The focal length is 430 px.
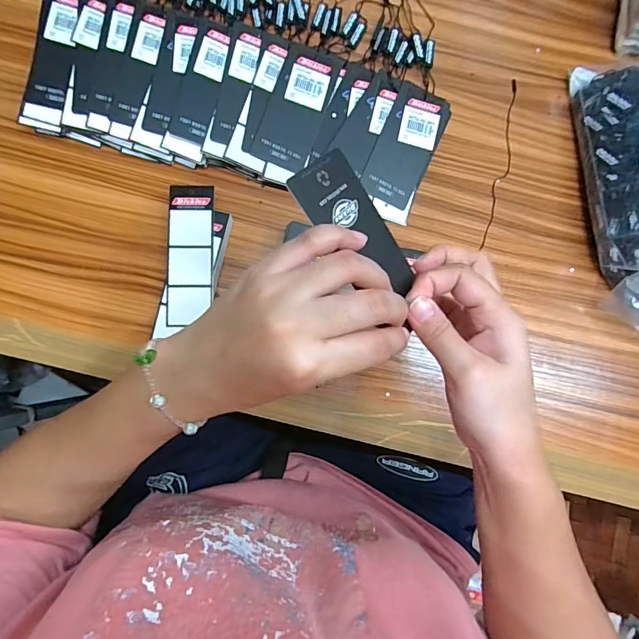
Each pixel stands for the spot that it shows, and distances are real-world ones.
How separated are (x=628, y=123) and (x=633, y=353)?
0.661ft

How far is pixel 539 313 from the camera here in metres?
0.394

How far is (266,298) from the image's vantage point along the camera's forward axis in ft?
0.630

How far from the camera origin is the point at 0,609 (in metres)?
0.216

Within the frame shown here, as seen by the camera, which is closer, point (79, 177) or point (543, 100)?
point (79, 177)

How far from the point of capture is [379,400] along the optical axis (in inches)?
14.76

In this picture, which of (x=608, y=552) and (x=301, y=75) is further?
(x=608, y=552)

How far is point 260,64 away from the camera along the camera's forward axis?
375 mm

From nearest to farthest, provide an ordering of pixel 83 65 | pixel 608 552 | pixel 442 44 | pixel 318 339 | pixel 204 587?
1. pixel 318 339
2. pixel 204 587
3. pixel 83 65
4. pixel 442 44
5. pixel 608 552

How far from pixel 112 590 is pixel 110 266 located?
255 millimetres

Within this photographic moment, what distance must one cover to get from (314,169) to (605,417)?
349mm

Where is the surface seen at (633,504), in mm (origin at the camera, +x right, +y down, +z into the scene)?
(278, 164, 380)

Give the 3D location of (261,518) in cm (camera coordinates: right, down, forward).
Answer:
(-4.2, 14.3, 30.5)

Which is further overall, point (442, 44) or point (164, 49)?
point (442, 44)

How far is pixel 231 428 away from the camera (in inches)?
18.11

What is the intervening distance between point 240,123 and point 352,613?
0.370m

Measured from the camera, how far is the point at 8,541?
24.8 centimetres

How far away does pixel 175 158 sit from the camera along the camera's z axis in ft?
1.249

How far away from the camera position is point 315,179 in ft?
0.730

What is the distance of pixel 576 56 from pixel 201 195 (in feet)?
1.261

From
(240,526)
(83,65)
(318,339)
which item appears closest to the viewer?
(318,339)

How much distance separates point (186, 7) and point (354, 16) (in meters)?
0.158

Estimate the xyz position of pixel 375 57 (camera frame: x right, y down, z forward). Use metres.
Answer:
(0.053, -0.247, 0.404)
